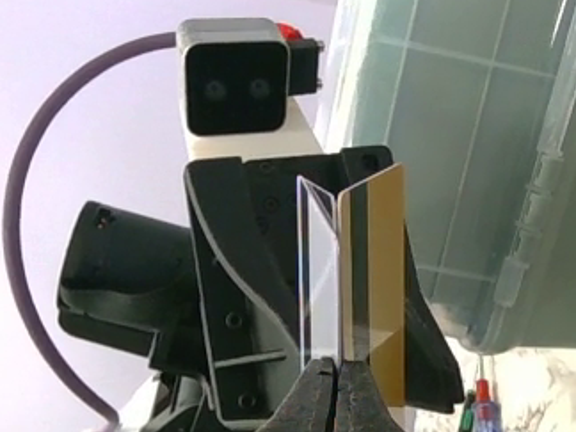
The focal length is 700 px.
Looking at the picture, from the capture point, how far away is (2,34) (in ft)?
3.207

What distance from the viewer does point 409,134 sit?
0.360 m

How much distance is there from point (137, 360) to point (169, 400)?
0.581m

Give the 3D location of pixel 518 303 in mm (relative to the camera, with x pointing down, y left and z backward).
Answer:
(46, -122, -357)

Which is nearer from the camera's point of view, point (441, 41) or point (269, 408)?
point (269, 408)

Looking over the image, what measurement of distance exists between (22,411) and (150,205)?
329mm

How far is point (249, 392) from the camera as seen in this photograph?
25.4cm

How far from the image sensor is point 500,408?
0.620 metres

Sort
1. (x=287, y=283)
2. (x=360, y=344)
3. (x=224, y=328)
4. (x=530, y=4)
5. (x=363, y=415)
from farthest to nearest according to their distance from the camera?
(x=530, y=4)
(x=224, y=328)
(x=287, y=283)
(x=360, y=344)
(x=363, y=415)

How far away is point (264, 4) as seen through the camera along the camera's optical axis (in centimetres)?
102.0

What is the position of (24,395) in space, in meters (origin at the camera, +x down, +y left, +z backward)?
(0.245, 0.356, -0.970)

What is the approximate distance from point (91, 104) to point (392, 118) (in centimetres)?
71.8

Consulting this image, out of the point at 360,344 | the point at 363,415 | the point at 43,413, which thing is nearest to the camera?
the point at 363,415

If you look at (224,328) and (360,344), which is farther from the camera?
(224,328)

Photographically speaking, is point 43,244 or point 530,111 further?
point 43,244

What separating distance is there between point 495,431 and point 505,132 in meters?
0.357

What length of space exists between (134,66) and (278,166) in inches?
30.49

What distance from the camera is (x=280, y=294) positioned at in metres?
0.227

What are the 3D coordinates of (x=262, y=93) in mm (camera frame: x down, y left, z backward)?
(-50, 10, -295)

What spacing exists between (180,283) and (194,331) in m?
0.034

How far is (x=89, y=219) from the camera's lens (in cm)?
34.3

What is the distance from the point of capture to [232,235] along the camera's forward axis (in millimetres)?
250

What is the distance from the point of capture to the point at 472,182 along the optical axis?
36.2cm
